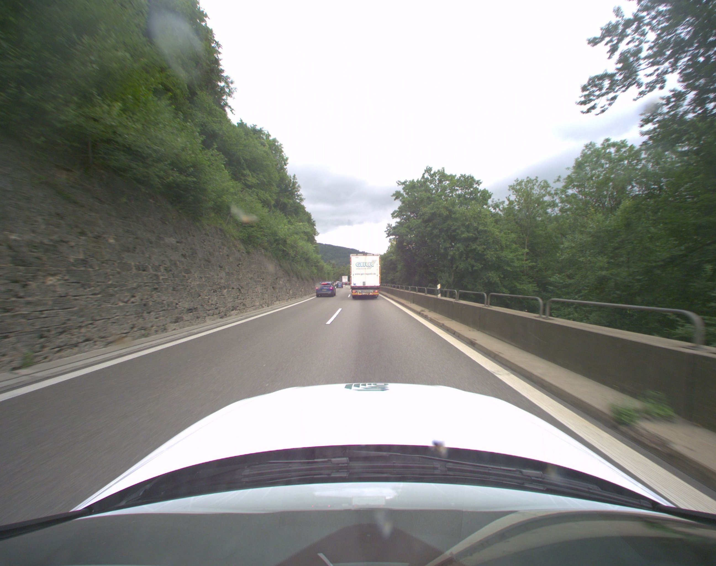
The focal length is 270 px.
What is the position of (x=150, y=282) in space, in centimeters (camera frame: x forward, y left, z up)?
(798, 634, -2)

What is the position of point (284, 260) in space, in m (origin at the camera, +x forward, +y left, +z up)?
(23.42, 6.86, 1.84)

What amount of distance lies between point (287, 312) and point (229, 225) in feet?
17.4

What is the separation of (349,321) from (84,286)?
7436 mm

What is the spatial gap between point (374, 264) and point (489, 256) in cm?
1008

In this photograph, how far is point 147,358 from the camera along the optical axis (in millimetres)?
5649

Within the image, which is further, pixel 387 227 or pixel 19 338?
pixel 387 227

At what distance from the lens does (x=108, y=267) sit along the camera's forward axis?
22.3ft

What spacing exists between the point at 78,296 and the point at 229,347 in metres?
3.35

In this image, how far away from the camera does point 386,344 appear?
6.50m

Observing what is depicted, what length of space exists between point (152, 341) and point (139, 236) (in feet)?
10.6

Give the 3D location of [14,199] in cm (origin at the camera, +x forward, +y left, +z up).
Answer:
(521, 677, 157)

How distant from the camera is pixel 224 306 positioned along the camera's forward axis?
1176 cm

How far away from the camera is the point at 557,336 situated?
4.57 m

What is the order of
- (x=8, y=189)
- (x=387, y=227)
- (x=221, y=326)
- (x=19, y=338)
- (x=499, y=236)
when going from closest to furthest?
(x=19, y=338)
(x=8, y=189)
(x=221, y=326)
(x=499, y=236)
(x=387, y=227)

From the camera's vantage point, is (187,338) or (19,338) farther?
(187,338)

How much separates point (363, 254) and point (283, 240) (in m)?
7.34

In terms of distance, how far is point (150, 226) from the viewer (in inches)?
338

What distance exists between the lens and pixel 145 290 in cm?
778

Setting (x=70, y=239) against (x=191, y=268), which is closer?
(x=70, y=239)

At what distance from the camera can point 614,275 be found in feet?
38.4

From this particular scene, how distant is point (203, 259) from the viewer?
36.1 feet

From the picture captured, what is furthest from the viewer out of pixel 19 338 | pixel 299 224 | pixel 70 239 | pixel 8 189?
pixel 299 224
